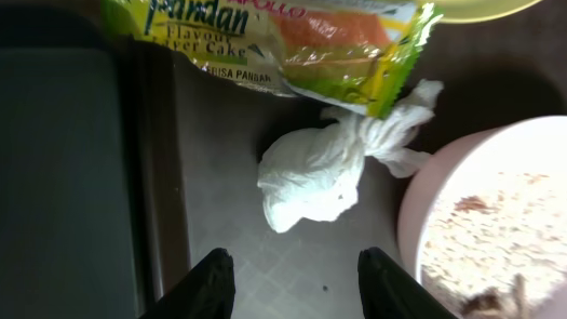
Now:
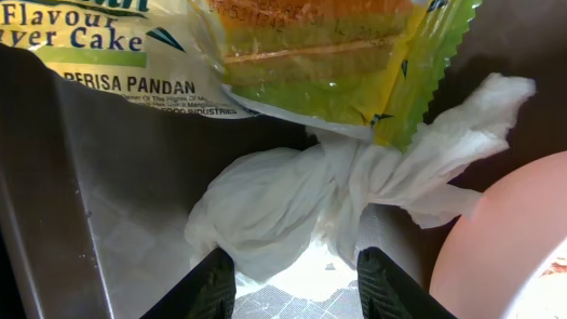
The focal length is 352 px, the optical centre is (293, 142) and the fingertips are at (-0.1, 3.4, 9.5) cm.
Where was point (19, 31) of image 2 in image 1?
[177, 41]
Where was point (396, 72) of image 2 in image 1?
[380, 77]
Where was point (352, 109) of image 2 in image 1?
[355, 95]
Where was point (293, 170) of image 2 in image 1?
[325, 132]
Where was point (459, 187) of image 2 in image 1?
[415, 151]
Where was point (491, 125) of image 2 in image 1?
[424, 104]
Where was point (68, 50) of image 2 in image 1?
[204, 53]
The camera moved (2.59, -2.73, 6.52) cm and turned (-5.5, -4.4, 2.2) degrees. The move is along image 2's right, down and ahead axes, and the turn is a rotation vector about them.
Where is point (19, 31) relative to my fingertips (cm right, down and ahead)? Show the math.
In image 1: (177, 41)
Lens distortion: small
Corrected for the turn = (177, 41) rotated by (5.5, 4.4, -2.2) degrees = (199, 10)
Disparity in x = 199 - 19 = 180 px
Pixels from centre = 199 - 293 = -94 px
Depth = (focal length * move right - pixels from centre * move ahead) / disparity = (352 * 2.59 - (-94) * 6.52) / 180 = (911.68 - (-612.88)) / 180 = 1524.56 / 180 = 8.5 cm
Right of the camera = (x - centre x) * depth / focal length = (19 - 293) * 8.5 / 352 = -6.6 cm
Down from the camera = (y - centre y) * depth / focal length = (31 - 142) * 8.5 / 352 = -2.7 cm
Offset = (right, down, depth) - fingertips = (-6.6, -2.7, 8.5) - (-0.1, 3.4, 9.5) = (-6.5, -6.1, -1.0) cm
Between the fingers? no
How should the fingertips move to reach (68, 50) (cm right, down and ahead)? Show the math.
In image 1: (204, 53)
Lens distortion: small
Corrected for the turn = (204, 53) rotated by (5.5, 4.4, -2.2) degrees = (226, 21)
Disparity in x = 226 - 68 = 158 px
Pixels from centre = 226 - 293 = -67 px
Depth = (focal length * move right - pixels from centre * move ahead) / disparity = (352 * 2.59 - (-67) * 6.52) / 158 = (911.68 - (-436.84)) / 158 = 1348.52 / 158 = 8.5 cm
Right of the camera = (x - centre x) * depth / focal length = (68 - 293) * 8.5 / 352 = -5.4 cm
Down from the camera = (y - centre y) * depth / focal length = (50 - 142) * 8.5 / 352 = -2.2 cm
Offset = (right, down, depth) - fingertips = (-5.4, -2.2, 8.5) - (-0.1, 3.4, 9.5) = (-5.3, -5.6, -1.0) cm
Between the fingers? no
